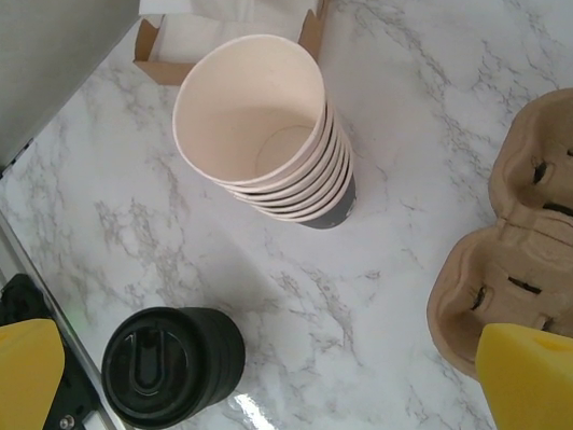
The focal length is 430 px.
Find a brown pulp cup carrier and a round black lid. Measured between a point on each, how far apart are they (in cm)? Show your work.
Brown pulp cup carrier: at (536, 269), depth ≈ 29.1 cm
Round black lid: at (153, 364), depth ≈ 31.7 cm
Difference across the image ≈ 28.2 cm
Depth difference = 31.7 − 29.1 = 2.6 cm
Distance = √(difference across the image² + depth difference²) = √(28.2² + 2.6²) = 28.3 cm
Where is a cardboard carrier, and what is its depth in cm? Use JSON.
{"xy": [170, 73], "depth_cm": 49.9}
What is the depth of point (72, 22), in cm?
59.0
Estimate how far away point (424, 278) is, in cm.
36.9
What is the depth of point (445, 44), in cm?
42.5
